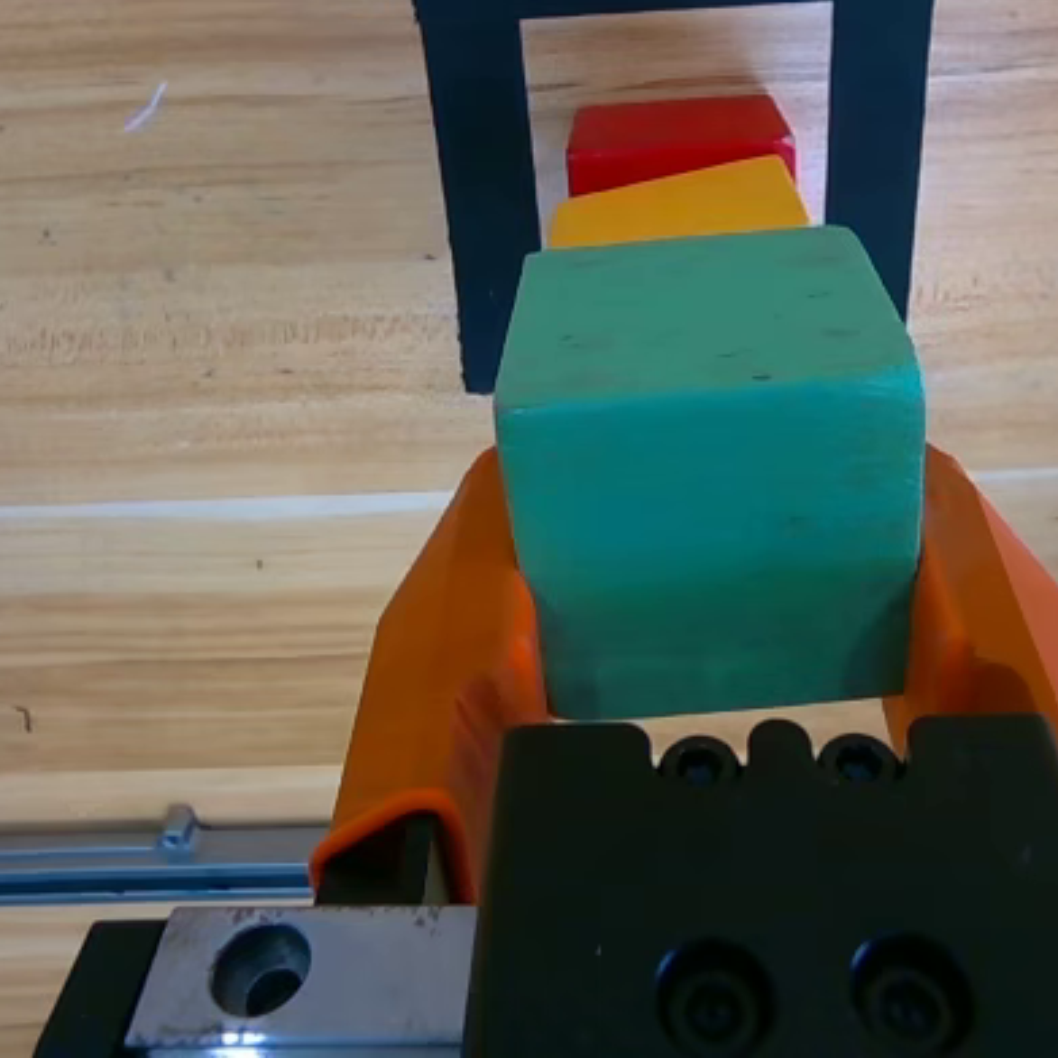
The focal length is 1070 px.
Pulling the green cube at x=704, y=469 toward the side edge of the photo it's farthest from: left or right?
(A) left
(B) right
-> A
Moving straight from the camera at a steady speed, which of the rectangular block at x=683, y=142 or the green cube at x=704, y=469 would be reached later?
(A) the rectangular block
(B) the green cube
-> A
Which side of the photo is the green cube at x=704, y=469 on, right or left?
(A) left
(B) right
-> B
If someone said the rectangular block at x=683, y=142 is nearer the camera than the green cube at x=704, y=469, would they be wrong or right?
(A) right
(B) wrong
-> B
